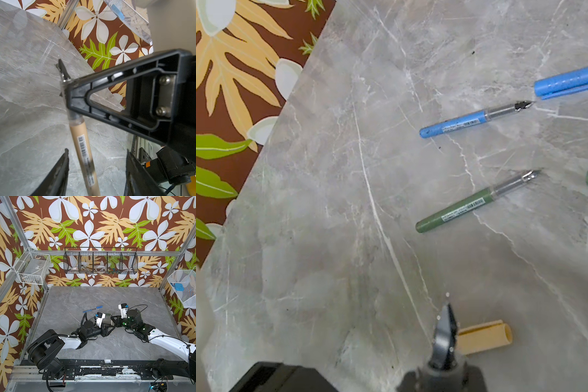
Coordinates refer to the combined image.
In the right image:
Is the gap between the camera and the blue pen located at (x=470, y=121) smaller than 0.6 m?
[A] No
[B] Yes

B

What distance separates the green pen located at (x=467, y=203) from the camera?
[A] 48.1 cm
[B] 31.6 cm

B

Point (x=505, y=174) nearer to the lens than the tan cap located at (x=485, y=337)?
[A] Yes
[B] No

B

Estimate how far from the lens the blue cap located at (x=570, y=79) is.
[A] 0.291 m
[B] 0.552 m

A

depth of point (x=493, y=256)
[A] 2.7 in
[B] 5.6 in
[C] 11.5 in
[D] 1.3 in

C

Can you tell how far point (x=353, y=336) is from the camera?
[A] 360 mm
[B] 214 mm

A

